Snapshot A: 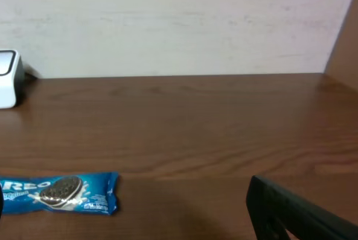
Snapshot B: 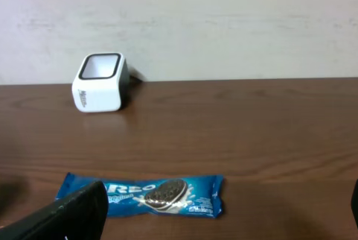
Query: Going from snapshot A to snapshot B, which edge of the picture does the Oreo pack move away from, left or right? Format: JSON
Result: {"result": "left"}
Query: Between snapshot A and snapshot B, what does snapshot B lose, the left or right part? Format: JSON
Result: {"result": "right"}
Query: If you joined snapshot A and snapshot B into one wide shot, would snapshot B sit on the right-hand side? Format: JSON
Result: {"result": "no"}
